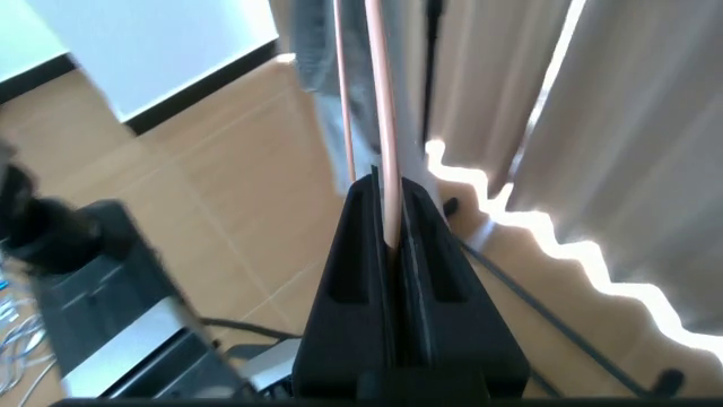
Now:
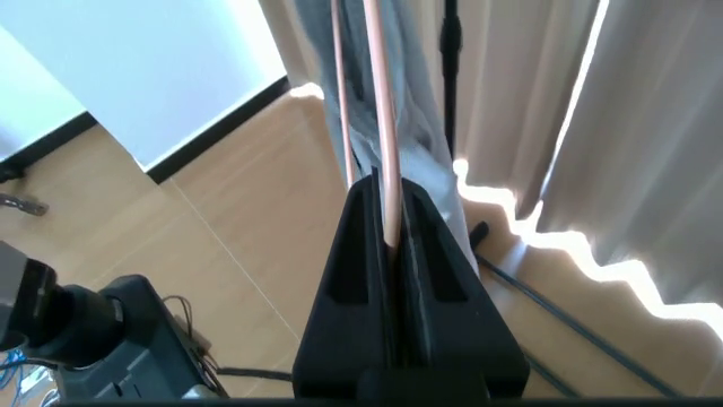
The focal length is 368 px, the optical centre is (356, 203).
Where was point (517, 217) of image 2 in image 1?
[488, 197]
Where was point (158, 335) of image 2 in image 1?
[133, 252]
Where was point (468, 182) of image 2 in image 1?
[443, 162]
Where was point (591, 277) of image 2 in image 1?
[549, 254]
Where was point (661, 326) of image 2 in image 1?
[604, 301]
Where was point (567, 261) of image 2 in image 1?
[529, 239]
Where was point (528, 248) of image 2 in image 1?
[495, 225]
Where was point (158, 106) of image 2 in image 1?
[142, 56]
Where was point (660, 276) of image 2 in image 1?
[609, 256]
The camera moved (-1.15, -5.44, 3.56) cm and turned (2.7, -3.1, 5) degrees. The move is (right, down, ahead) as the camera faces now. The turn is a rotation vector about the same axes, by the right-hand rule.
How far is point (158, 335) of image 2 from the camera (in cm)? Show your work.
In image 1: (133, 252)
Lens distortion: small
Without the rotation = (133, 252) rotated by (-2.7, 3.1, -5) degrees = (163, 286)
Disparity in y = 286 - 335 = -49 px
Pixels from centre = 286 - 203 = 83 px
Depth = (focal length * move down - pixels from centre * move ahead) / disparity = (368 * (-5.44) - 83 * 3.56) / (-49) = (-2001.92 - 295.48) / (-49) = -2297.4 / (-49) = 46.9 cm
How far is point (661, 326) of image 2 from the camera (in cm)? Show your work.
In image 1: (604, 301)
Lens distortion: small
Without the rotation = (604, 301) rotated by (-2.7, 3.1, -5) degrees = (646, 300)
Disparity in y = 300 - 326 = -26 px
Pixels from centre = 300 - 203 = 97 px
Depth = (focal length * move down - pixels from centre * move ahead) / disparity = (368 * (-5.44) - 97 * 3.56) / (-26) = (-2001.92 - 345.32) / (-26) = -2347.24 / (-26) = 90.3 cm
